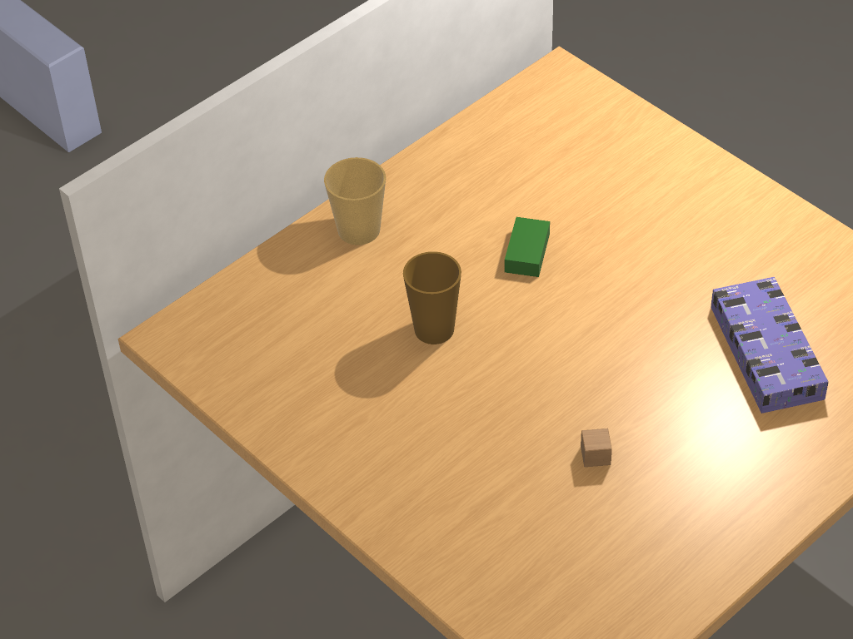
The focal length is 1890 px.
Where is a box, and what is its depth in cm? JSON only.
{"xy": [769, 344], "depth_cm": 242.7}
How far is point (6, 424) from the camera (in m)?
3.26
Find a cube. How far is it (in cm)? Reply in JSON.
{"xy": [596, 448], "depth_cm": 232.7}
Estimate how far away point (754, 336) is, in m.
2.44
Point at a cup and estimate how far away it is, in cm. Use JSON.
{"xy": [356, 198], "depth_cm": 263.6}
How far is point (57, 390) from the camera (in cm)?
331.1
